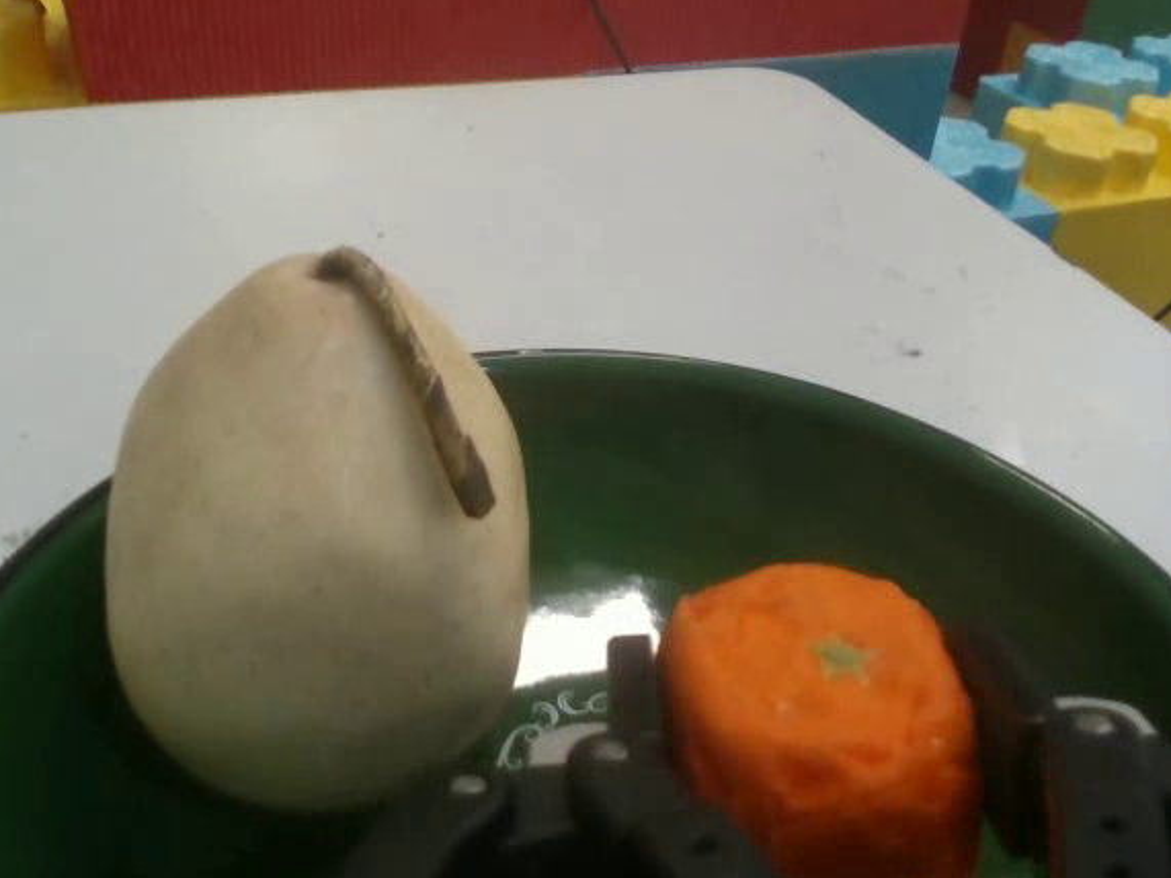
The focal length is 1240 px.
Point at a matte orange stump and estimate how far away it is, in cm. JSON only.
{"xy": [823, 710], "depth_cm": 16.9}
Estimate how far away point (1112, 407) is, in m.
0.346
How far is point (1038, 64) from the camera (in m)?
1.278
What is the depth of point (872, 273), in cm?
39.9
